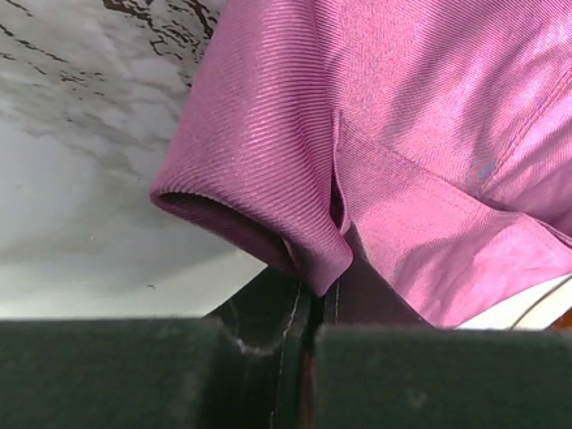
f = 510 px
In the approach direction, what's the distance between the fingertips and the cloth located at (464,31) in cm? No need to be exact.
approximately 3 centimeters
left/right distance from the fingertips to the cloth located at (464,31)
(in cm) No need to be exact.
right 4 centimeters
